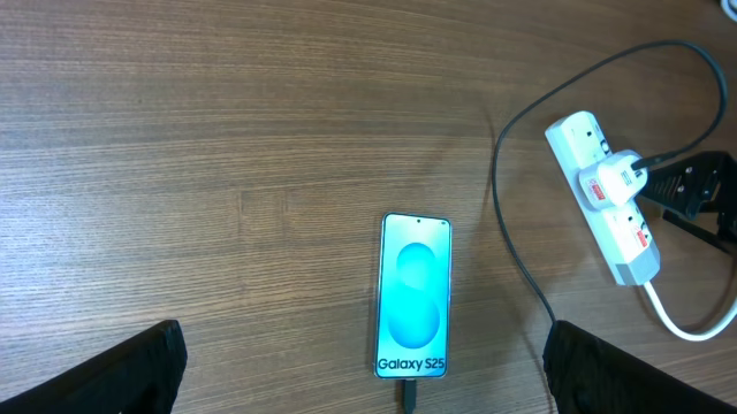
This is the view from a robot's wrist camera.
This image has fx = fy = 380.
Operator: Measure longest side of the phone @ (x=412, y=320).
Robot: About 145 mm.
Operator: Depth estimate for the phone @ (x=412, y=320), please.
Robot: About 337 mm.
